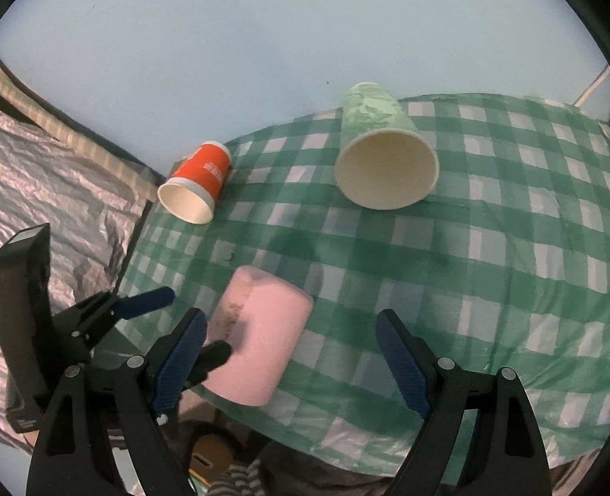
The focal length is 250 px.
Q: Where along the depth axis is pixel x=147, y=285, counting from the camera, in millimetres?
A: 351 mm
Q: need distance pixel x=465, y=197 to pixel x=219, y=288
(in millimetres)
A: 276 mm
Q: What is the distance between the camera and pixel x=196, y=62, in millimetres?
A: 257 mm
